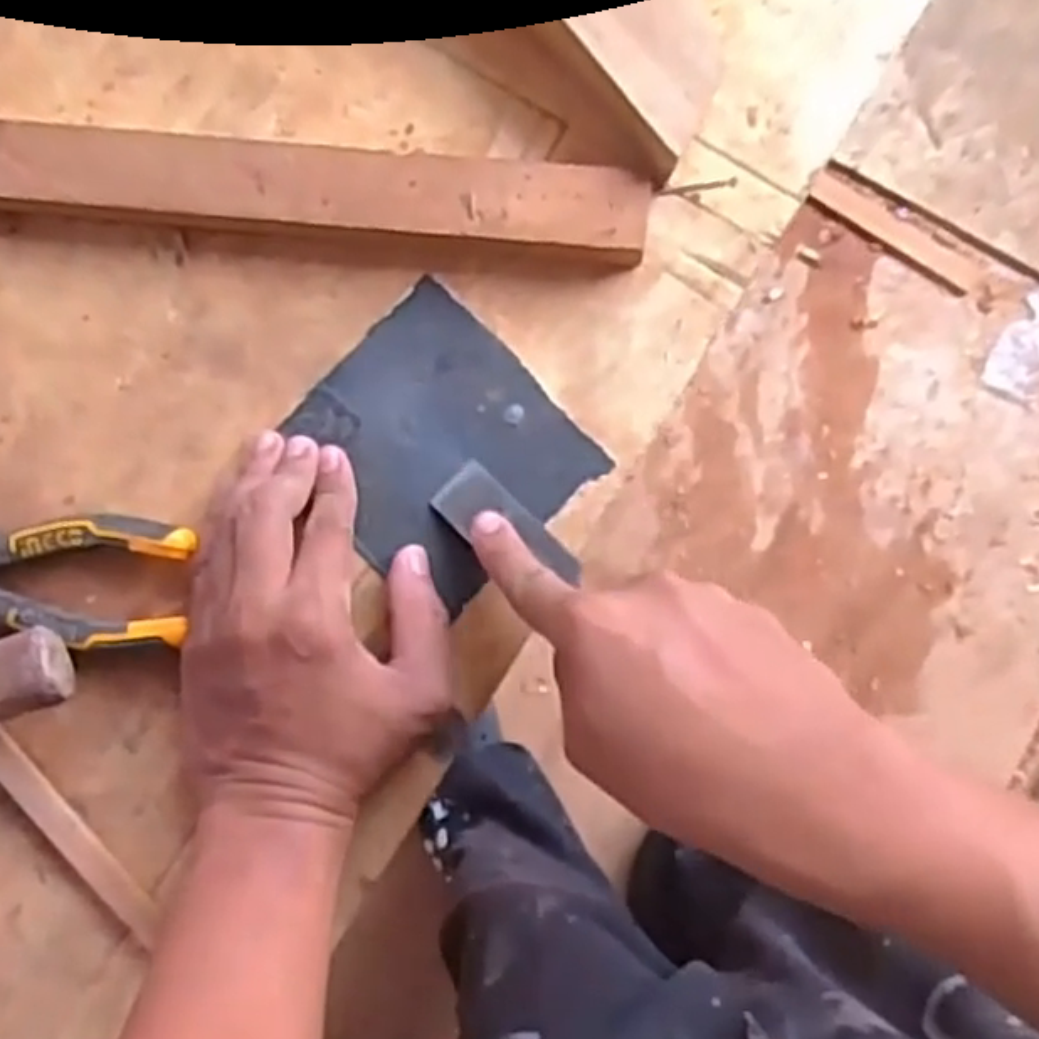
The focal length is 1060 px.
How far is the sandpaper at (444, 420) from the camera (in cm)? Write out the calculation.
Opposite edges: (369, 330), (549, 519)
True span ~ 11.0 cm
Span in the image = sqrt((549 - 369)**2 + (519 - 330)**2) = 261 px
Depth = focal length * true span / span in the image = 1060 * 11.0 / 261 = 44.7 cm
